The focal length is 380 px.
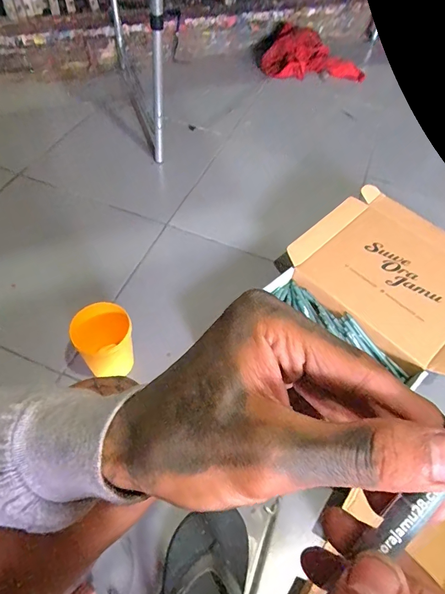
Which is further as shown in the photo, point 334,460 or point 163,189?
point 163,189

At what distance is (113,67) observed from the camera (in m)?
1.259

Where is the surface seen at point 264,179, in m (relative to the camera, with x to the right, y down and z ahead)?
(0.132, -0.373, 1.213)

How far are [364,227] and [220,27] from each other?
889 mm

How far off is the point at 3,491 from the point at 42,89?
141.3 cm

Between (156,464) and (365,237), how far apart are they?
73.6 centimetres

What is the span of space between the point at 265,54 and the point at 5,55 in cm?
78.6

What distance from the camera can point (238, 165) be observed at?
1.159m

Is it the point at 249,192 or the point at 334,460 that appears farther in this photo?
the point at 249,192

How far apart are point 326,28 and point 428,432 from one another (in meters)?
1.590

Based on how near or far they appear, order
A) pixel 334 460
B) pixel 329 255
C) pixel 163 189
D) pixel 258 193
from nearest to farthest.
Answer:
pixel 334 460 < pixel 329 255 < pixel 163 189 < pixel 258 193

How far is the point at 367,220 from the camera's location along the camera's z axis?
2.626ft

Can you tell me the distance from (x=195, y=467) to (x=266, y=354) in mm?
47

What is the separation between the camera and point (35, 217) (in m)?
1.022

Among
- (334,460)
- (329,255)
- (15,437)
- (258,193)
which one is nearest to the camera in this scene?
(334,460)

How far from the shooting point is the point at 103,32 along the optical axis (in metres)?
1.140

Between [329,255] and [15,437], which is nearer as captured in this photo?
[15,437]

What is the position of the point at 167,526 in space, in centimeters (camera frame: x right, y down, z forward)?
(-7.8, 32.3, 53.9)

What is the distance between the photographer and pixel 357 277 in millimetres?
753

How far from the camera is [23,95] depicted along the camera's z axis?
124.9 centimetres

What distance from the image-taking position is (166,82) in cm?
136.5

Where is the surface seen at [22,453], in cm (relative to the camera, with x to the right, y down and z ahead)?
(-8.9, 7.0, 17.0)

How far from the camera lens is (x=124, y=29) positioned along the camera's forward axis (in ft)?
3.761
